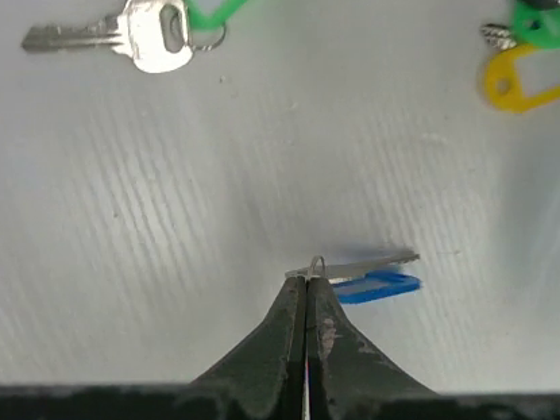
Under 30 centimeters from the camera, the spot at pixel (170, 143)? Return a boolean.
True
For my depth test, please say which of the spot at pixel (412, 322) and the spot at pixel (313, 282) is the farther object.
The spot at pixel (412, 322) is more distant.
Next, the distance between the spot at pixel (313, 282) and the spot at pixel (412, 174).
I'd say 7.1 centimeters.
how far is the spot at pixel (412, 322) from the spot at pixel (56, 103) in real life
That's roughly 14.7 centimeters.
